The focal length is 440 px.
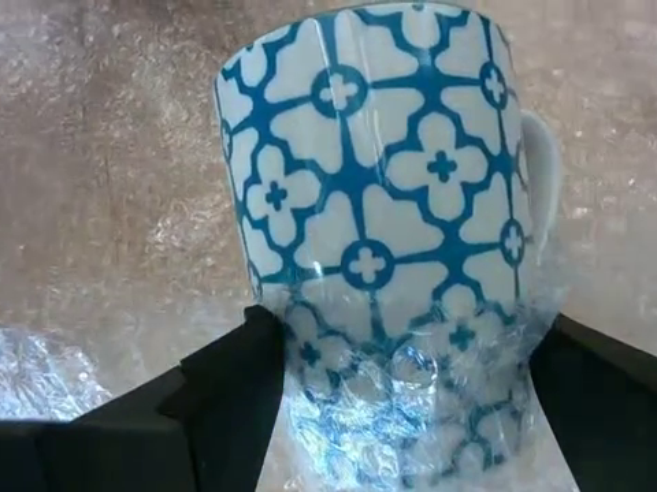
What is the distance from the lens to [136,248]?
0.160 meters

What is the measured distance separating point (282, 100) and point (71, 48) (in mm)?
122

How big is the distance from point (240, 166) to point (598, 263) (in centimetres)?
10.7

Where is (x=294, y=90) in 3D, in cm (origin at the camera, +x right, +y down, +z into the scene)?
(-0.7, -3.2, 9.4)

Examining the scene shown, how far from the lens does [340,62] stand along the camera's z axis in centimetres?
9.0

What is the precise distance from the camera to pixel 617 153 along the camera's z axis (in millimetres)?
129

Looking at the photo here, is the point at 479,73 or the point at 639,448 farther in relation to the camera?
the point at 479,73

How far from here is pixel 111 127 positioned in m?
0.165

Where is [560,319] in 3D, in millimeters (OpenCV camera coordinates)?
(51, 16, 94)

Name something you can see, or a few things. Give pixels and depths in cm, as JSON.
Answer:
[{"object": "bubble wrap", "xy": [49, 369], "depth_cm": 16.5}]

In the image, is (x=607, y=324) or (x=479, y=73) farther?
(x=607, y=324)

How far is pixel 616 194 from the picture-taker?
5.02 inches

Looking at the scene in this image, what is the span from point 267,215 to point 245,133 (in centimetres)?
2.0

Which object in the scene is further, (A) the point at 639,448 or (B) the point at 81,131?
(B) the point at 81,131

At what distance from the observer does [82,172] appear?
16.7 centimetres

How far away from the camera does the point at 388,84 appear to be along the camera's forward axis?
8.9 cm

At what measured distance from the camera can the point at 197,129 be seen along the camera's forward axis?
0.158 m

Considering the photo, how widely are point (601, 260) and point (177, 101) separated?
0.150 meters
